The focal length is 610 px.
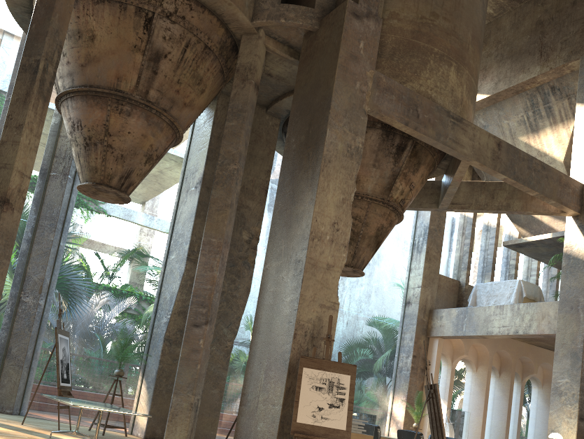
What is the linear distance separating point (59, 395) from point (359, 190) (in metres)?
6.17

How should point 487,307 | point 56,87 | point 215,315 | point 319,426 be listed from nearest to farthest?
point 319,426
point 215,315
point 56,87
point 487,307

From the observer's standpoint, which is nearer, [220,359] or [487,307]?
[220,359]

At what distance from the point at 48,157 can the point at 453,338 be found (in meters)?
30.8

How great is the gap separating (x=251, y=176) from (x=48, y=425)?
5.64 m

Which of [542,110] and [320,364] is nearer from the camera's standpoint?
[320,364]

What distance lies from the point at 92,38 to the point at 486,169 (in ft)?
22.8

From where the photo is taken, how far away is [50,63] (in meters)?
7.99

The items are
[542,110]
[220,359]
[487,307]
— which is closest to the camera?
[220,359]

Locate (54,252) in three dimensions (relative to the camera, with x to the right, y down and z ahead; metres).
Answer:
(-4.46, 0.62, 11.48)

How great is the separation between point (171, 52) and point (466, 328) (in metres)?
9.48

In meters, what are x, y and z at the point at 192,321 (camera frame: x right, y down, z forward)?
(-1.39, 1.41, 8.47)

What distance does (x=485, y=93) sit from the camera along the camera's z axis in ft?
53.2

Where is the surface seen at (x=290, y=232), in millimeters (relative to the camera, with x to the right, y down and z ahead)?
(-20, 185, 8310)

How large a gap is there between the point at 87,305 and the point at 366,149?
33273 millimetres

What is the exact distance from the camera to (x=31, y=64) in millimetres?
7835

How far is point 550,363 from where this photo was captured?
17.7 meters

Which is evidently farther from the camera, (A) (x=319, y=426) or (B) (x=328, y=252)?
(B) (x=328, y=252)

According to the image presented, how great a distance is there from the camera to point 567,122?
1499cm

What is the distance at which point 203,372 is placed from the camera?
837 centimetres

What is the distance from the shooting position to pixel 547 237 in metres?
15.7

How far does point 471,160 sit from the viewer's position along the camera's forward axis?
1116 centimetres

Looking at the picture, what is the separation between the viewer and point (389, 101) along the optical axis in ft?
33.6
